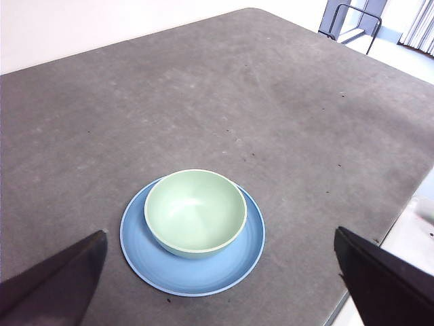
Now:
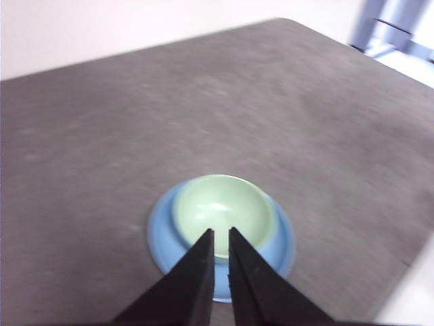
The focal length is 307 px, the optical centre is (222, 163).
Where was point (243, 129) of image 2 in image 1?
[214, 121]
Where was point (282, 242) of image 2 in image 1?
[256, 231]
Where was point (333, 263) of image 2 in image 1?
[306, 247]
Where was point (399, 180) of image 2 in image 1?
[369, 161]
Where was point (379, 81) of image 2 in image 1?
[347, 65]
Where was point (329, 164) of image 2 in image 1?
[301, 151]
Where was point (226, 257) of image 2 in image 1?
[199, 250]
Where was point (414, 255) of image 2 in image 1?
[385, 233]
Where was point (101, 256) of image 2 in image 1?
hidden
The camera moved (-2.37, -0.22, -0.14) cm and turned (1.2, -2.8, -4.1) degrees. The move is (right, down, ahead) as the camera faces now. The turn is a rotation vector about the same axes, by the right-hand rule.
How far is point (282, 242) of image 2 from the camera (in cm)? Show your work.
Match in image 1: (256, 231)
Lens distortion: small
Corrected for the turn = (256, 231) rotated by (-1.2, 2.8, 4.1) degrees = (266, 241)
Shift in x = 266 − 282 = -16 px
Pixels from centre = 266 − 222 = 44 px
Depth = (focal length × move right − pixels from centre × move ahead) / shift = (307 × (-2.37) − 44 × (-0.14)) / (-16) = (-727.59 − (-6.16)) / (-16) = -721.43 / (-16) = 45.1 cm
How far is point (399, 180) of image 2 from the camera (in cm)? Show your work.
Match in image 1: (369, 161)
Lens distortion: small
Corrected for the turn = (369, 161) rotated by (-1.2, 2.8, 4.1) degrees = (387, 179)
Shift in x = 387 − 399 = -12 px
Pixels from centre = 387 − 222 = 165 px
Depth = (focal length × move right − pixels from centre × move ahead) / shift = (307 × (-2.37) − 165 × (-0.14)) / (-12) = (-727.59 − (-23.1)) / (-12) = -704.49 / (-12) = 58.7 cm
